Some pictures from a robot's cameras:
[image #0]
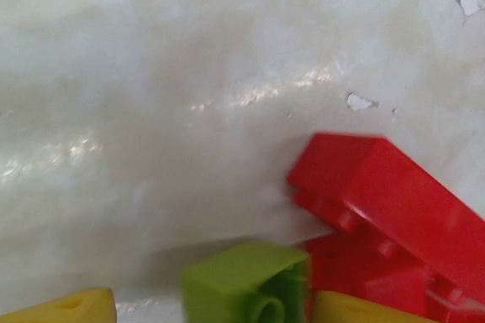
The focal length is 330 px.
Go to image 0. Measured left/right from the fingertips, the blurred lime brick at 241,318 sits 7mm right.
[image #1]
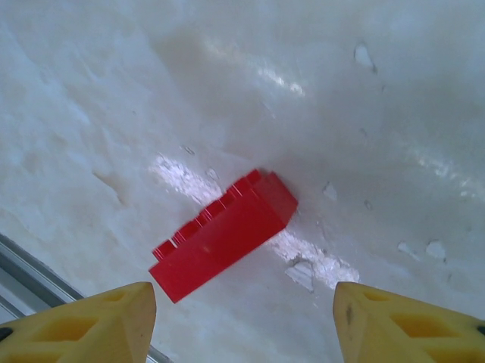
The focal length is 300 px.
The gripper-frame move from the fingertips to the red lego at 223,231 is 8mm left, 7mm up and 26mm forward.
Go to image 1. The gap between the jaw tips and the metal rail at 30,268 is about 184mm.
